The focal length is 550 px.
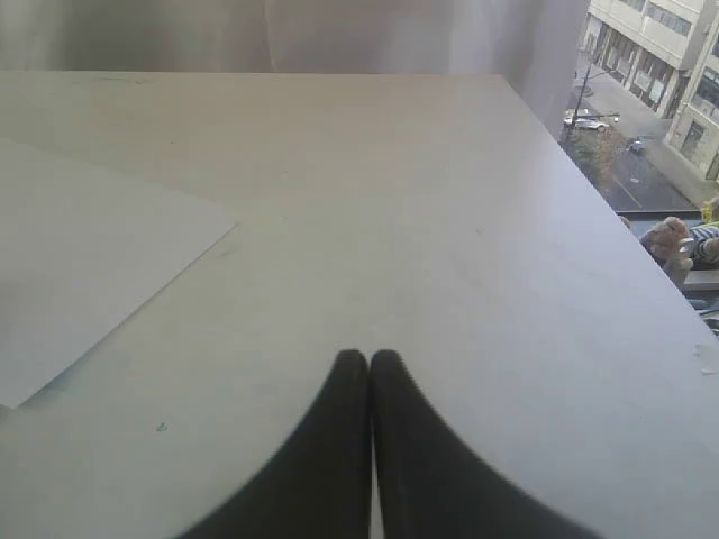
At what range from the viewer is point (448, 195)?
48.4 cm

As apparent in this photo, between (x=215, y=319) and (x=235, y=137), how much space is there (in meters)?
0.261

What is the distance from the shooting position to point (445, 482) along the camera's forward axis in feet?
0.231

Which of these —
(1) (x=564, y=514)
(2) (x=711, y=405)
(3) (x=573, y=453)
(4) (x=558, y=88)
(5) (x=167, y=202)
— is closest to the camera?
(1) (x=564, y=514)

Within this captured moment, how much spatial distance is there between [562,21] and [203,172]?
1.820 ft

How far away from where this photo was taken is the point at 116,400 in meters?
0.296

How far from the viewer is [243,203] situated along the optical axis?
0.456m

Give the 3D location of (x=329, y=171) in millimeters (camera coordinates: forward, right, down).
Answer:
(509, -26, -69)

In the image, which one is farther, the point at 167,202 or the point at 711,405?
the point at 167,202

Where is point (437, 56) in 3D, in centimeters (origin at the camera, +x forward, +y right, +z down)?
(78.1, 11.2, -26.6)

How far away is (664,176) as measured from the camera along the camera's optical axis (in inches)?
91.09

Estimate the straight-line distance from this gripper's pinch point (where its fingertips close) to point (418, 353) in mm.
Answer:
217

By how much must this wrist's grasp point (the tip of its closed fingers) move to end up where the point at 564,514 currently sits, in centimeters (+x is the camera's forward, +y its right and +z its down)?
(13.6, 9.3, 9.0)

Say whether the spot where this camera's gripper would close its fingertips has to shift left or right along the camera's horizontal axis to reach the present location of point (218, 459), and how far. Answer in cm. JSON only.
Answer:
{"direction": "left", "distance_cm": 6.9}

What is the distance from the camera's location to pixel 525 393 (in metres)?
0.312

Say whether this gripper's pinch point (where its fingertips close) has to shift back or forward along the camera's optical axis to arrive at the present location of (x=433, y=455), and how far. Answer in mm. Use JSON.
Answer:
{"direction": "back", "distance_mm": 43}

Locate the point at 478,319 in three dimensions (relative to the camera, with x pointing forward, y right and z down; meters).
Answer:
(0.359, 0.078, 0.048)

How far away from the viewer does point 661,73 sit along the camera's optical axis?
2383 millimetres

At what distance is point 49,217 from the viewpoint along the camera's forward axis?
0.428 meters

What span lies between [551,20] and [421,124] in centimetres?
30.8

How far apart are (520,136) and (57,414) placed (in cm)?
49.1

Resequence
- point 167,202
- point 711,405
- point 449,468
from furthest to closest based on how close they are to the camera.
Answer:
point 167,202, point 711,405, point 449,468

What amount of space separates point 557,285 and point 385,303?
0.408ft

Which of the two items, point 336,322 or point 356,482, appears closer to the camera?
point 356,482

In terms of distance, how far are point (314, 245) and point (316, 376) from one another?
4.95 inches

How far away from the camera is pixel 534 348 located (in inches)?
13.39

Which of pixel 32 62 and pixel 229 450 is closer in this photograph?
pixel 229 450
